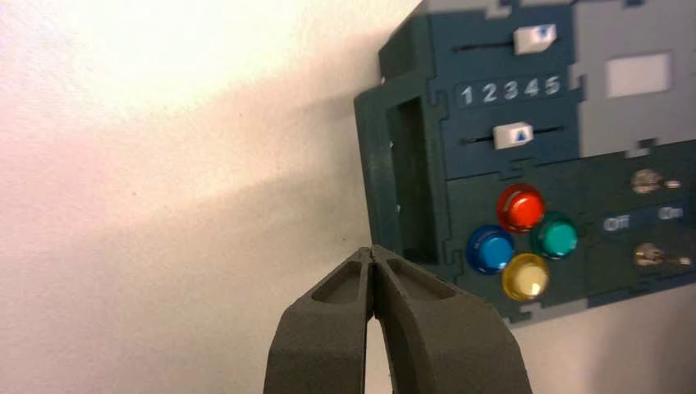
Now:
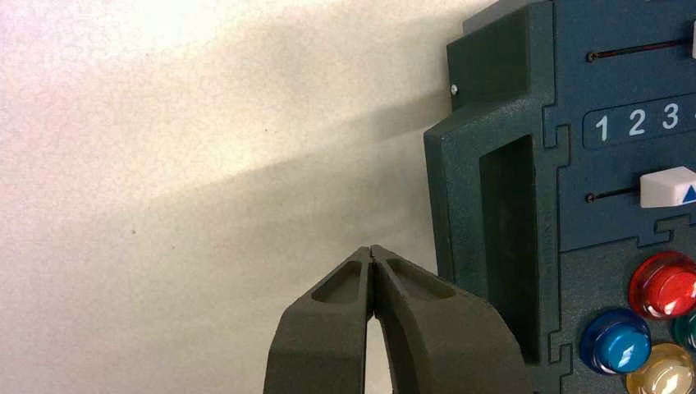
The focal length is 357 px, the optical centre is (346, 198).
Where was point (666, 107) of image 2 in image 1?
[508, 83]
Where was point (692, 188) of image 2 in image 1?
[522, 131]
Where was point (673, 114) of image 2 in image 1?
[513, 89]
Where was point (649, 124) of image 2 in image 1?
[498, 94]
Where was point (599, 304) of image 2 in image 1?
[477, 221]
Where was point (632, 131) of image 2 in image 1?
[487, 98]
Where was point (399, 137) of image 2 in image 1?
[343, 121]
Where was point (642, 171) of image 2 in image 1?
[495, 124]
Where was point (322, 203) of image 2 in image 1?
[283, 168]
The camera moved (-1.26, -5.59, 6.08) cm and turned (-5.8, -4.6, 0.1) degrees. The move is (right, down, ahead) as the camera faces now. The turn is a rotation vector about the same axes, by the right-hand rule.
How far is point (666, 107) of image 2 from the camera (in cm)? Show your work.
Same point in image 1: (508, 83)
Lens distortion: small
Without the rotation = (508, 83) rotated by (5.8, 4.6, -0.1) degrees = (551, 35)
Shift in x = 551 - 666 = -115 px
Pixels from centre = 551 - 346 = 205 px
Depth = (focal length × move right - pixels from centre × move ahead) / shift = (357 × (-1.26) - 205 × 6.08) / (-115) = (-449.82 - 1246.4) / (-115) = -1696.22 / (-115) = 14.7 cm
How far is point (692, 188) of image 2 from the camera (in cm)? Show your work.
Same point in image 1: (522, 131)
Lens distortion: small
Without the rotation = (522, 131) rotated by (5.8, 4.6, -0.1) degrees = (564, 88)
Shift in x = 564 - 692 = -128 px
Pixels from centre = 564 - 346 = 218 px
Depth = (focal length × move right - pixels from centre × move ahead) / shift = (357 × (-1.26) - 218 × 6.08) / (-128) = (-449.82 - 1325.44) / (-128) = -1775.26 / (-128) = 13.9 cm
